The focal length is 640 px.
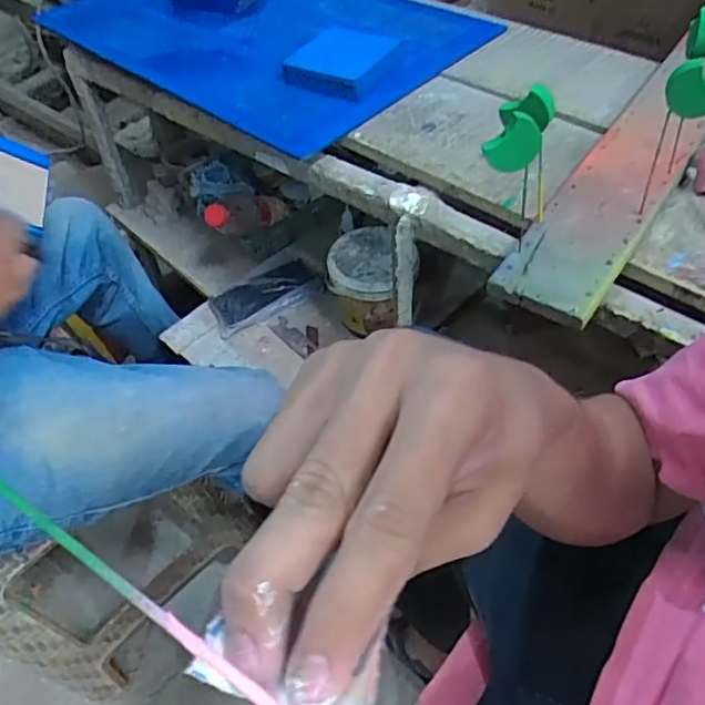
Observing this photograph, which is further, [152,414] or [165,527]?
[165,527]

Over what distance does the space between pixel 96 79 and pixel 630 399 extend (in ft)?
3.02

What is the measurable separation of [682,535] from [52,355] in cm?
61.5

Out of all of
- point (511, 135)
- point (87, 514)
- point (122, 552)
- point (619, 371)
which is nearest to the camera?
point (511, 135)

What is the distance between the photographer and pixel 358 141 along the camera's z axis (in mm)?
740

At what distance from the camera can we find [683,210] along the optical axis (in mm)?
624

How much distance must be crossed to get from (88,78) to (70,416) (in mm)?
641

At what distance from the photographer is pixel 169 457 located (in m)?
0.62

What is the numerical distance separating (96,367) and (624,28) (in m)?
1.37

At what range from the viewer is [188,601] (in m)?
1.02

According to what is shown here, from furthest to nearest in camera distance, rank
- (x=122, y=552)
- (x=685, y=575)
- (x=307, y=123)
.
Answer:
1. (x=122, y=552)
2. (x=307, y=123)
3. (x=685, y=575)

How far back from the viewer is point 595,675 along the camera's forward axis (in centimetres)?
39.6

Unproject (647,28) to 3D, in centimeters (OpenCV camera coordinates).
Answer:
(66.9, -73.4, 144.3)

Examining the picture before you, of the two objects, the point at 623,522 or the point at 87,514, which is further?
the point at 87,514

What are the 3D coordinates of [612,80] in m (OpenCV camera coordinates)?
(0.322, -0.337, 0.791)

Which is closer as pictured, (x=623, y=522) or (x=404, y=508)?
(x=404, y=508)

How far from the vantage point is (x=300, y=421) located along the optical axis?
0.19 metres

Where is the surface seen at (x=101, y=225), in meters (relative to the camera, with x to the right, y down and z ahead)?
(-0.357, -0.180, 0.907)

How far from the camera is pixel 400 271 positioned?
2.374ft

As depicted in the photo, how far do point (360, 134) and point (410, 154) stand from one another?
0.07 m

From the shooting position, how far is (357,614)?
0.469 feet

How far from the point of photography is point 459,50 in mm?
857

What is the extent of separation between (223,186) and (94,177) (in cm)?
69.2
